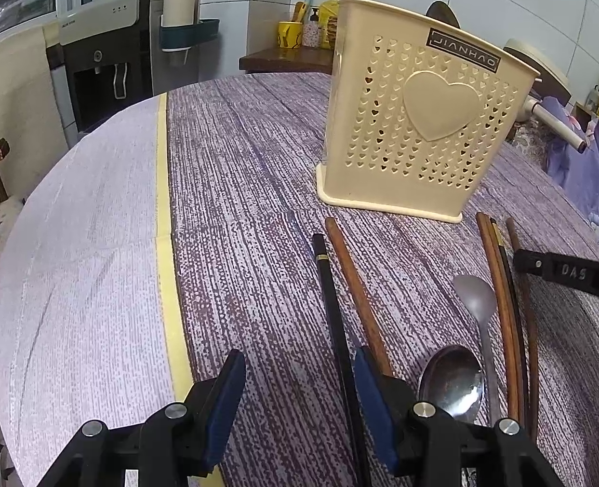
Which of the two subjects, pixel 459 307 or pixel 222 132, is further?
pixel 222 132

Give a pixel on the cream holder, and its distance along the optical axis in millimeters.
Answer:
(424, 114), 169 millimeters

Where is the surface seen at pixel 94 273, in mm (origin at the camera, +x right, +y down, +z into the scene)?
(-134, 16, 159)

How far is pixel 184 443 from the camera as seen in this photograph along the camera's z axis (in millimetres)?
59

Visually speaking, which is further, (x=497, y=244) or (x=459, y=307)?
(x=497, y=244)

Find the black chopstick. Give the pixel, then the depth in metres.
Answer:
[332, 302], 0.162 metres

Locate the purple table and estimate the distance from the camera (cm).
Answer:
(249,157), 26.8 cm

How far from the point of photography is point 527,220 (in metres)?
0.268

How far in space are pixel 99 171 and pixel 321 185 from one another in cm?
21.7

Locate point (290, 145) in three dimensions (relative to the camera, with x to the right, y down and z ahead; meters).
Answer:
(-0.009, -0.101, 0.293)

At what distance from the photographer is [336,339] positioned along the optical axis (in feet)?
0.482

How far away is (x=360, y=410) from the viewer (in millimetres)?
121

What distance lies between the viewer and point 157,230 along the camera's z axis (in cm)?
19.2

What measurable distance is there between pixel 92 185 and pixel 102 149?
0.253 feet

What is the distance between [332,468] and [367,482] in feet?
0.058

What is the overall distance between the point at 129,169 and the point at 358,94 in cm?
21.2

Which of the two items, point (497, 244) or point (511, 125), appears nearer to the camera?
point (511, 125)

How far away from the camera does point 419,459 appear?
5.6 centimetres

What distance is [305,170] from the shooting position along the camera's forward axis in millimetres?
262

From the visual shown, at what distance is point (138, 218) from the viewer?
199 mm
